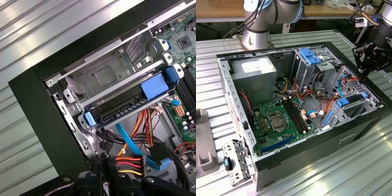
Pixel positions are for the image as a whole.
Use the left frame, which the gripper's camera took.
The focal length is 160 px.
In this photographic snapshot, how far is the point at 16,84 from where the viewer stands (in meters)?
0.178

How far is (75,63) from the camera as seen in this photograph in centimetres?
17.9

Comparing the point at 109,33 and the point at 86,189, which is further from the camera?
the point at 109,33

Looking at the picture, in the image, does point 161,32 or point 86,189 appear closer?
point 86,189

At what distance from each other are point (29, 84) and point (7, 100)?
0.735ft

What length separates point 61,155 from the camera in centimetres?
18.0

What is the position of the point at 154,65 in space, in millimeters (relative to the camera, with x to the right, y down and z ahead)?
(66, -38, 193)

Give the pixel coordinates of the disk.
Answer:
(121,110)

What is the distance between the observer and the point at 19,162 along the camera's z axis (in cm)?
36.1

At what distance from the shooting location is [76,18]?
0.349 m

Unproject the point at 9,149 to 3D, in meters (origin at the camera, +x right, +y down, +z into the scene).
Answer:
(-0.205, 0.119, 0.360)

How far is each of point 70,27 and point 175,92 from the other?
26.0 cm

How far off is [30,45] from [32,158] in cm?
25.8

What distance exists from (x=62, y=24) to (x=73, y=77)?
11.9 cm

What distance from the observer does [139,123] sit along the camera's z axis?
0.295 meters

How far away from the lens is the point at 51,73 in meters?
0.177

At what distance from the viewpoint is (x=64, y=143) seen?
0.179m

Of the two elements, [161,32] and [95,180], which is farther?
[161,32]
